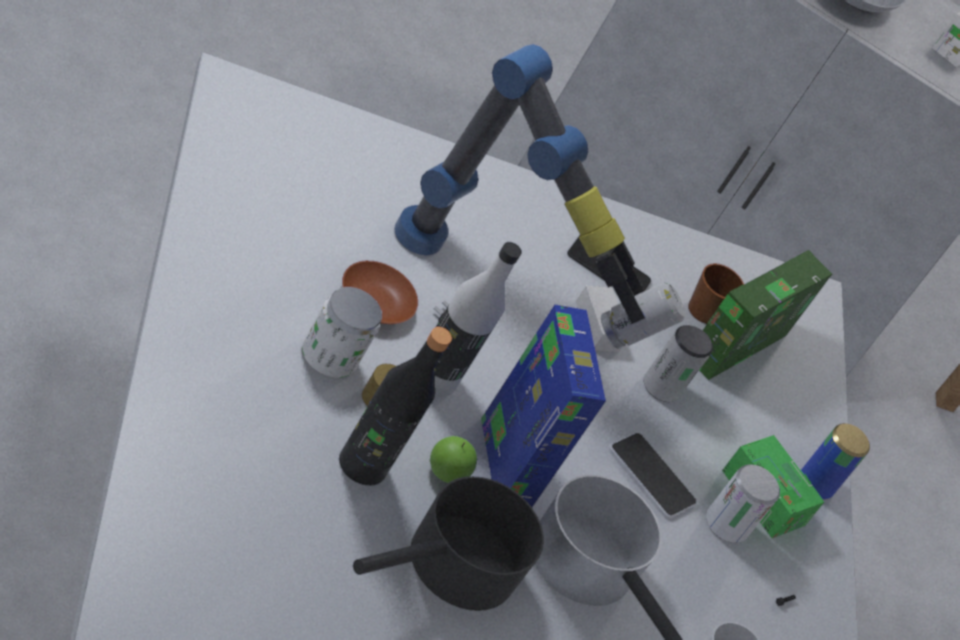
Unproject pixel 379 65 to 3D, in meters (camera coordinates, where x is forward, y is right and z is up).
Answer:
(5.759, -0.222, 0.563)

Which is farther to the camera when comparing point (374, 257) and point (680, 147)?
point (680, 147)

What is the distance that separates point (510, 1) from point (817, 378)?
2.03 metres

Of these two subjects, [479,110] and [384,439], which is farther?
[479,110]

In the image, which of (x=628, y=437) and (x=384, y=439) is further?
(x=628, y=437)

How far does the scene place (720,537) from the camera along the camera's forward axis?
13.057 ft

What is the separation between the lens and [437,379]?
3.91 meters

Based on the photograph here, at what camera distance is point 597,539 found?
3875 mm

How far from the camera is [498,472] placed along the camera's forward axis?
3.85m

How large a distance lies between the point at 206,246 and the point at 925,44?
72.06 inches

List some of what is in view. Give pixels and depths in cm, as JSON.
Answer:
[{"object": "phone", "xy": [653, 475], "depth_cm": 400.4}, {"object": "bowl", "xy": [384, 289], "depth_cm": 403.8}]

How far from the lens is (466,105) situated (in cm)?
578.9

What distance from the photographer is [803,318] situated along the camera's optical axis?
440.4cm

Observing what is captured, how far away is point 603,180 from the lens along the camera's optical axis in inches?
217.14

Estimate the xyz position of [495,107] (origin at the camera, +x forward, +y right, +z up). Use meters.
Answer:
(3.911, 0.023, 0.319)

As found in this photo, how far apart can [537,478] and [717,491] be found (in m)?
0.39

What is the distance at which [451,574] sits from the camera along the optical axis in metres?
3.65

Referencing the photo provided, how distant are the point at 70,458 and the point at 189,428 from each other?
105.4 cm
